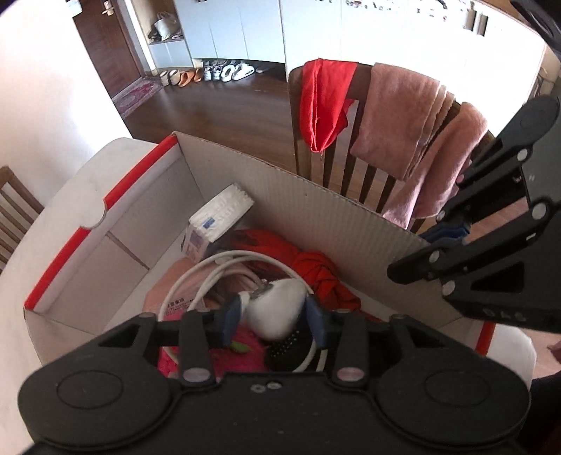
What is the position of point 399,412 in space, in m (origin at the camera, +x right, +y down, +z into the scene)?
(0.027, 0.038, 0.043)

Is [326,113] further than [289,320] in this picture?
Yes

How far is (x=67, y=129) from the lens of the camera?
79.2 centimetres

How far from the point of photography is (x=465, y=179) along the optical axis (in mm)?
122

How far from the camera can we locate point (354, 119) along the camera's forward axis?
1.823 feet

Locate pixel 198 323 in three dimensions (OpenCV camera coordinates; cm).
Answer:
(-2.9, 3.1, 9.1)

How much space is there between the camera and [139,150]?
15.04 inches

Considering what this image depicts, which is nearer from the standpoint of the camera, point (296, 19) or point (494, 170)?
point (494, 170)

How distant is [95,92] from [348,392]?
4.369 ft

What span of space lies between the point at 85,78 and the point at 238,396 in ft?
4.253

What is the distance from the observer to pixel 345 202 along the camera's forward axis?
156 mm

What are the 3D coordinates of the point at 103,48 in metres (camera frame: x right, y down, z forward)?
(-1.814, -1.998, 1.720)

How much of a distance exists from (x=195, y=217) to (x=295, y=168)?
4.013 ft

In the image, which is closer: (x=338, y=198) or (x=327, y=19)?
(x=338, y=198)

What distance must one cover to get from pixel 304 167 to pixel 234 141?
3.270ft

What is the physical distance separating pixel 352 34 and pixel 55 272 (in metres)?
1.811

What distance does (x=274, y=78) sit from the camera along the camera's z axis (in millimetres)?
1905

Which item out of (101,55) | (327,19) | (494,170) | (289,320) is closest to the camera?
(494,170)

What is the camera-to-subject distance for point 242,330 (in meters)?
0.153

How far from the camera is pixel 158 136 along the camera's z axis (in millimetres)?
1659

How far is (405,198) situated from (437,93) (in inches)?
9.42

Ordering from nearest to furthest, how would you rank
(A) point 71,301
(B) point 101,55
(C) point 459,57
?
1. (A) point 71,301
2. (C) point 459,57
3. (B) point 101,55

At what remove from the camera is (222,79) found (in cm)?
194.9
